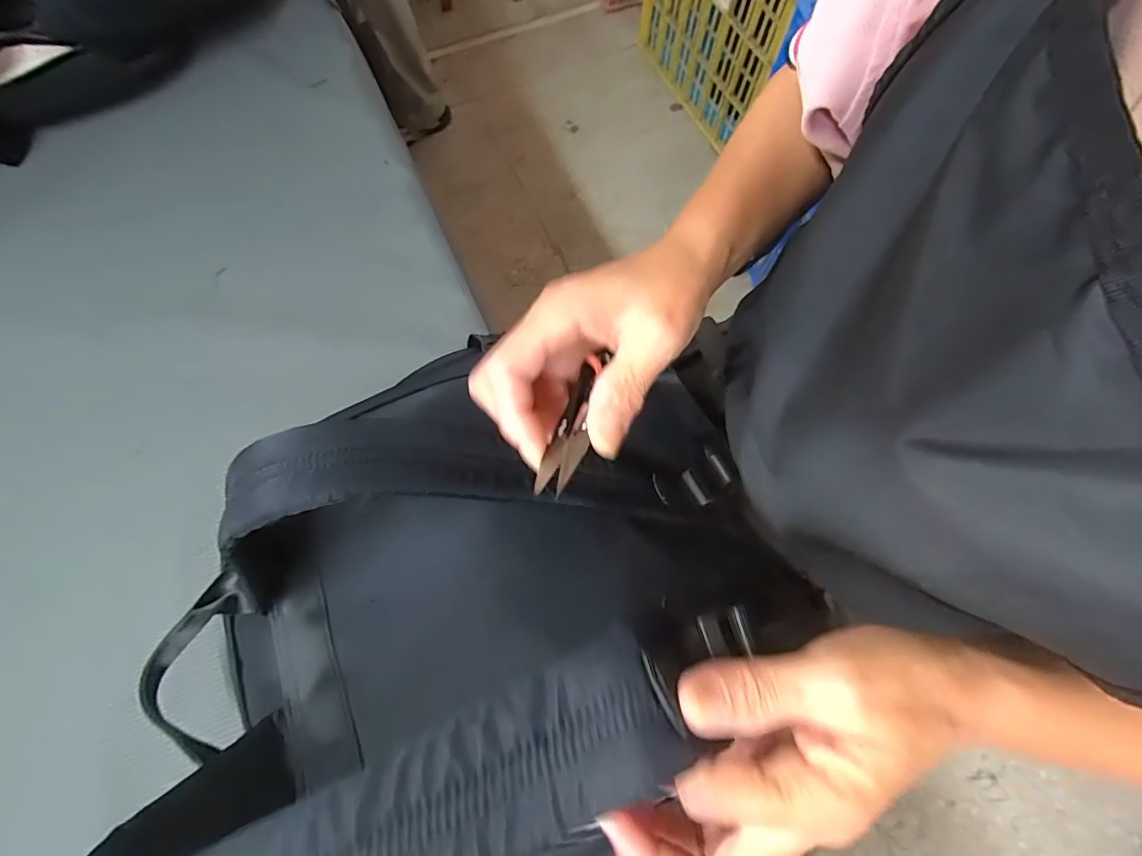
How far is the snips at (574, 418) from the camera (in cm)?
21.6
